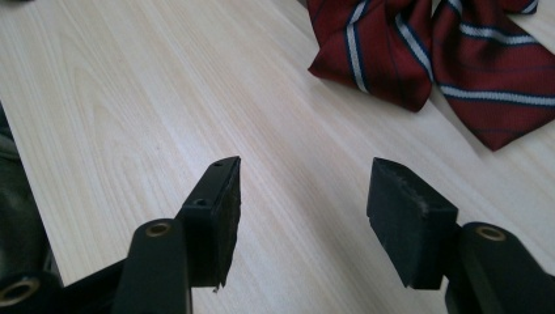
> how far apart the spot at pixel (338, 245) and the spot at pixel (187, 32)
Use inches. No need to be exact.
7 in
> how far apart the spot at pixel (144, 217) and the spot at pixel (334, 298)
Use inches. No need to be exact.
5 in
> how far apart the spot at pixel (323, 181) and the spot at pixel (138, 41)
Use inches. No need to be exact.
7 in
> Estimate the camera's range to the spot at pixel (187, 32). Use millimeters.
207 mm
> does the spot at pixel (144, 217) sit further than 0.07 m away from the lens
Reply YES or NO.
YES
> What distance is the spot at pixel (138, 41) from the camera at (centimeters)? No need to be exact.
21 cm
